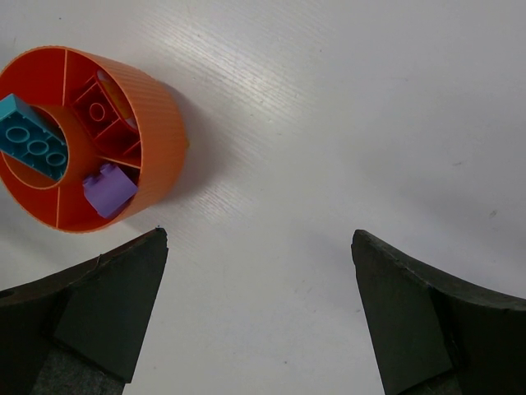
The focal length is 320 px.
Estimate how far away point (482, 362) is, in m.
0.06
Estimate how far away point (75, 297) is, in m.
0.08
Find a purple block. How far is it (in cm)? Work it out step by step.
Position in the image: (108, 191)
Edge pixels: (91, 205), (125, 173)
Span in the image = sqrt((125 - 91)**2 + (205 - 173)**2) = 47 px
True span ~ 3.2 cm
Distance from the camera = focal length * true span / span in the image = 320 * 3.2 / 47 = 21.8 cm
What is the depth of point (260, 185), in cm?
32.3
